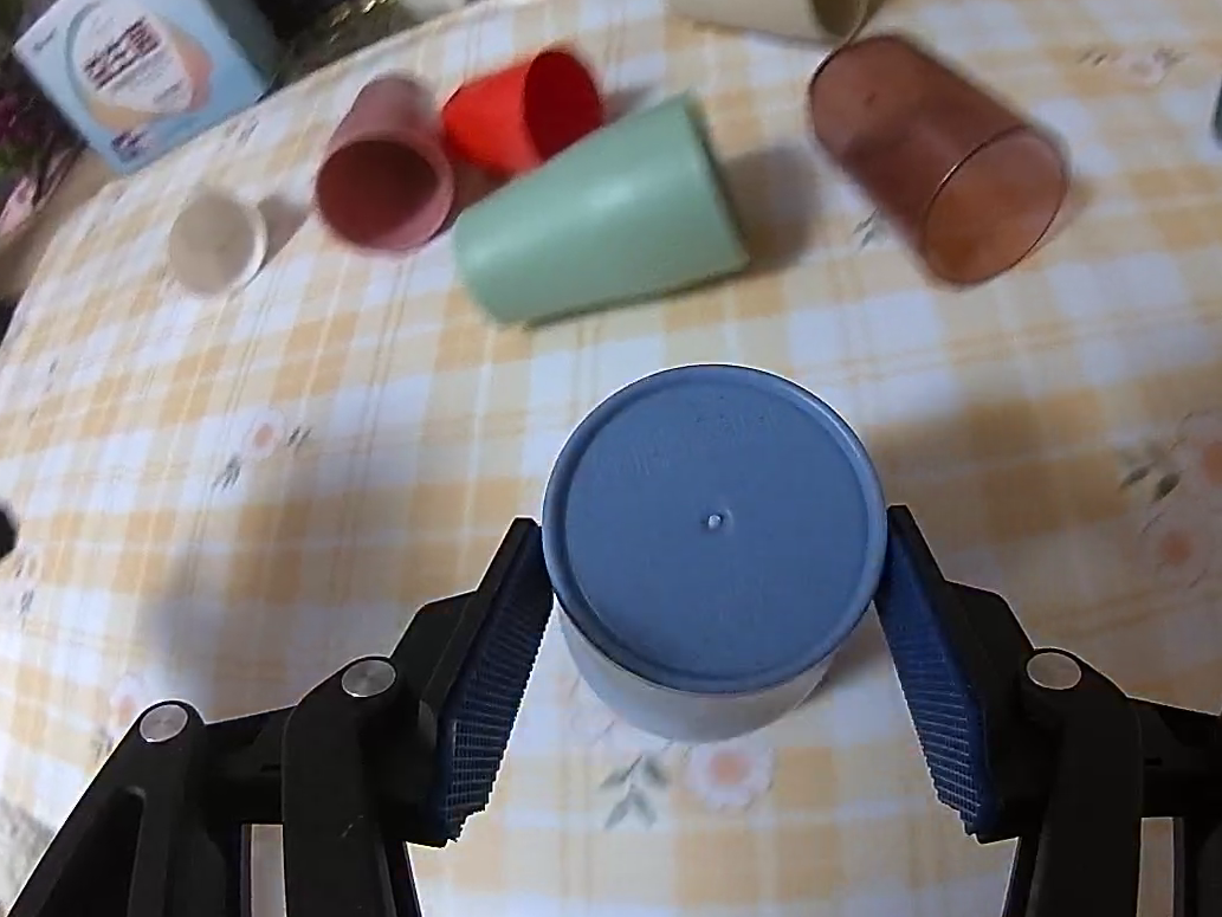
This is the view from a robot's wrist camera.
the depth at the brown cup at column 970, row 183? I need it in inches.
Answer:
Roughly 9.0 inches from the viewpoint.
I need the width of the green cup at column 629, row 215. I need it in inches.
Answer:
That'd be about 2.4 inches.
